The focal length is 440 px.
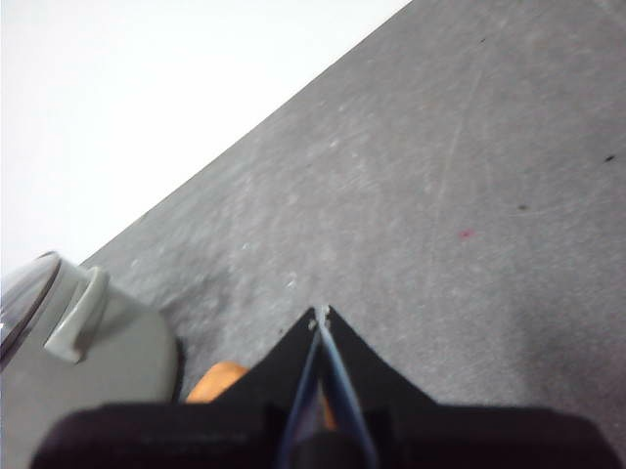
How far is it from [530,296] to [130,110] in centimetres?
73.1

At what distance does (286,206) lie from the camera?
1.596 feet

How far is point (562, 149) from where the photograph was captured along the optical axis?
0.276 m

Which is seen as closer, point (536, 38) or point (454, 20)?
point (536, 38)

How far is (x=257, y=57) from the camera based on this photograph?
713 millimetres

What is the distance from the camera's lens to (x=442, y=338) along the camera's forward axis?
0.802 ft

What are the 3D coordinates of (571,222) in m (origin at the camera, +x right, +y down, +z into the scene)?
(0.135, -0.006, 0.239)

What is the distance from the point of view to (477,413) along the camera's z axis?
56mm

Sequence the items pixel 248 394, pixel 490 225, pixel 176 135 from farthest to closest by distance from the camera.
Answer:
pixel 176 135
pixel 490 225
pixel 248 394

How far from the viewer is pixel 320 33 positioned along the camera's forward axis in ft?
2.275

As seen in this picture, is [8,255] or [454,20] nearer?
[454,20]

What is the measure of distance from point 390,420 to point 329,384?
0.049m

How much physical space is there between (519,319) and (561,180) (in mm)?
94

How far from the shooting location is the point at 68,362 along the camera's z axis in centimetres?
29.8

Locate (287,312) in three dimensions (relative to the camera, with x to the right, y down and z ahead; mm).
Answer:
(-27, 64, 356)

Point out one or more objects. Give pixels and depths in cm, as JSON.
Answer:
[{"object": "potato", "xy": [217, 381], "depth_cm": 25.5}]

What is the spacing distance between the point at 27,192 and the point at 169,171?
0.904ft

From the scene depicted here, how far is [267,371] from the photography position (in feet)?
0.292
